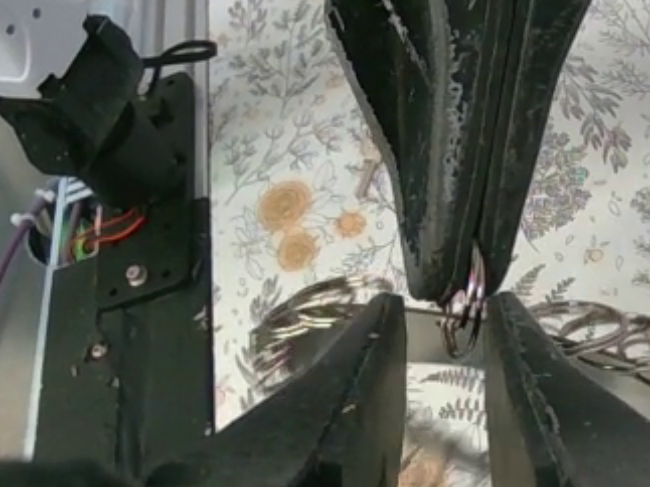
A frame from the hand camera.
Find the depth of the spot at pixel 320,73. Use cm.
Approximately 65.1 cm

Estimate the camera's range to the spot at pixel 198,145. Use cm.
Approximately 66.3 cm

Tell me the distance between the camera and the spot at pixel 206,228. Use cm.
Approximately 61.9 cm

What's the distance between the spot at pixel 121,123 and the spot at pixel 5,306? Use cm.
Approximately 17.0 cm

